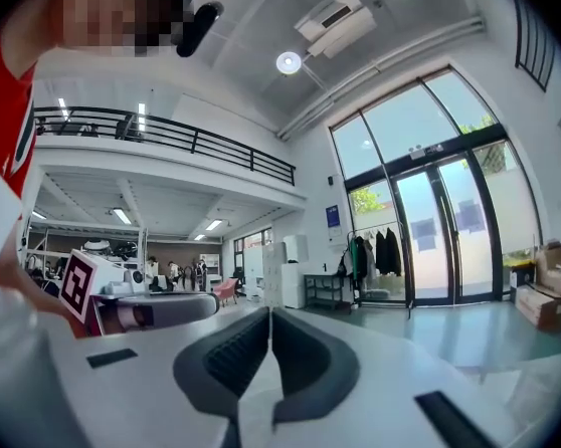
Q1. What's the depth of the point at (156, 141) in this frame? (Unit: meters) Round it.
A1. 2.1

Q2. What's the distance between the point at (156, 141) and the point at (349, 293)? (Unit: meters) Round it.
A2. 4.6

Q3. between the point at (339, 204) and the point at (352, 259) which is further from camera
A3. point at (339, 204)

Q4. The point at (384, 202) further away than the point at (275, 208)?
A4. no

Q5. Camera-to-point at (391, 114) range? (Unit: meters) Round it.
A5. 2.5

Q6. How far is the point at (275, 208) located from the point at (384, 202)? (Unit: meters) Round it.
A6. 2.7

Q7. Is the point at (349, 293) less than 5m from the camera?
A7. yes

